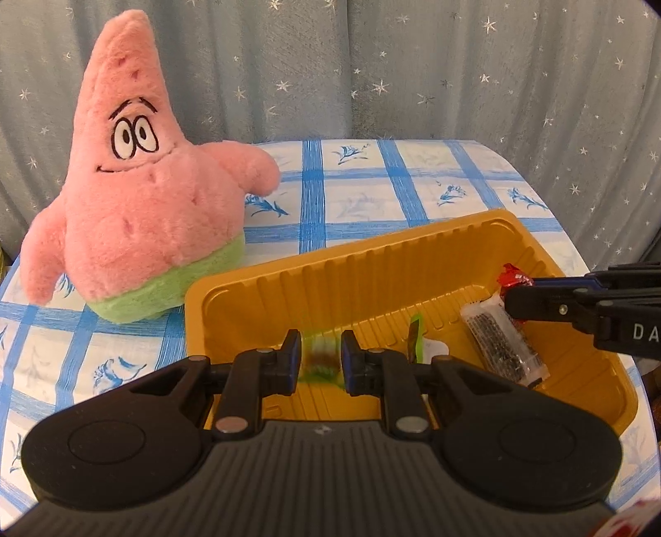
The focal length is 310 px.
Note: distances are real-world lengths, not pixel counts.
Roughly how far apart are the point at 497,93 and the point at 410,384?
0.570 meters

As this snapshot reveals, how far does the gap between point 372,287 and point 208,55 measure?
0.489 m

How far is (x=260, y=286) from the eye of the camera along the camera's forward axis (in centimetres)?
20.4

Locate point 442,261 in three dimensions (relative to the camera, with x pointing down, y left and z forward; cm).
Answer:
(0.0, -9.7, 23.8)

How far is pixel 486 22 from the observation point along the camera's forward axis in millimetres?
337

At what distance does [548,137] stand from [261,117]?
2.034 feet

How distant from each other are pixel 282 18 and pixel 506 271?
0.397 meters

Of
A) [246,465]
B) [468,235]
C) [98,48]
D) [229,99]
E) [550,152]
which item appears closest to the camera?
[246,465]

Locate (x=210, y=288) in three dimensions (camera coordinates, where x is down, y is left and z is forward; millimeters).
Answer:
(17, 75, 195)

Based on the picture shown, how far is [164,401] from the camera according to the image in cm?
6.3

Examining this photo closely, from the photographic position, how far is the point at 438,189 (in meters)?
0.370

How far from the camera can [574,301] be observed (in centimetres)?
11.1

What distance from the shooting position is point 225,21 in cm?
36.4

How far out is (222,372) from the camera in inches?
3.58

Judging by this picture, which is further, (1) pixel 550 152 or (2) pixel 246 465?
(1) pixel 550 152

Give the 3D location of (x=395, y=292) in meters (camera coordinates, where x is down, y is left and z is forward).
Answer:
(0.025, -0.058, 0.241)

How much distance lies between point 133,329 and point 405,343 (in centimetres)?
24.3

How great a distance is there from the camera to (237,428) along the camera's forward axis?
0.190 feet

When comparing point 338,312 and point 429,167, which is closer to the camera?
point 338,312

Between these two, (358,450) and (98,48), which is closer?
(358,450)

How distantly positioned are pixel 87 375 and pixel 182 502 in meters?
0.268

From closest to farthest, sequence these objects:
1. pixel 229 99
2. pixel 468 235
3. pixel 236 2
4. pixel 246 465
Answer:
1. pixel 246 465
2. pixel 468 235
3. pixel 236 2
4. pixel 229 99

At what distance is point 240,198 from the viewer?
0.250 meters
